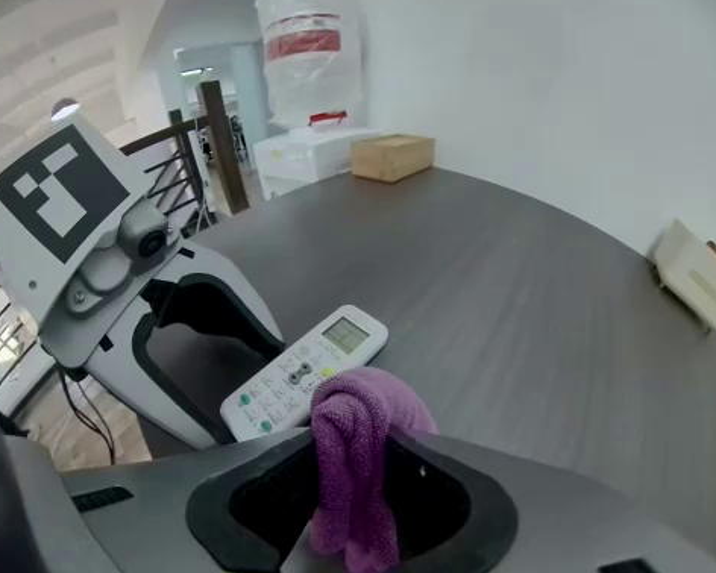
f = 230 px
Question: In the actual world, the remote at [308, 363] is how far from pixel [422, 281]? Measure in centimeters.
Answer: 15.4 centimetres

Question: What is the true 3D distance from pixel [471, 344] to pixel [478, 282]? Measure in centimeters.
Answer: 9.1 centimetres

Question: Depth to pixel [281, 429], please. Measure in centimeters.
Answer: 11.8 centimetres

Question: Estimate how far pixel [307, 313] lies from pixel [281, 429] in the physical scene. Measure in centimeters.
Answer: 11.5 centimetres

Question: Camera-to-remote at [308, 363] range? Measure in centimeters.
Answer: 15.2 centimetres

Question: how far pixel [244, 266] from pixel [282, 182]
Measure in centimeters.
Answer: 45.4 centimetres

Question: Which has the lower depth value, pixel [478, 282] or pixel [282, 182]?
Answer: pixel [478, 282]

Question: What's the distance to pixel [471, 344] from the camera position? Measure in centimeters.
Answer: 18.3 centimetres

